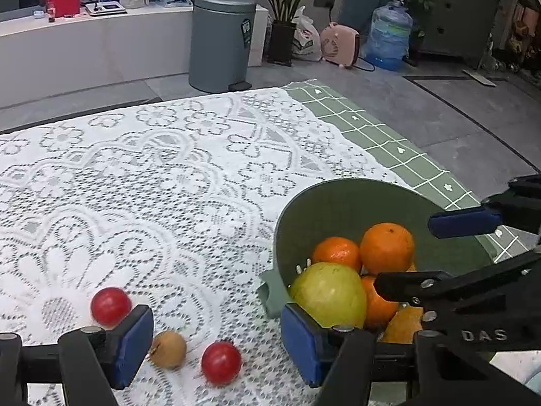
- Would you mind estimating how wide the tomato at [221, 363] is? Give it in centimeters. Round it.
- around 3 centimeters
- Which object, the potted plant at [285, 3] or the longan at [168, 349], has more distance to the camera?
- the potted plant
- Which one's further back, the tomato at [221, 363] or the grey bin at [221, 39]?
- the grey bin
- Of the two, the bowl at [339, 206] and the low TV shelf at [33, 45], which is closest to the camera?
- the bowl
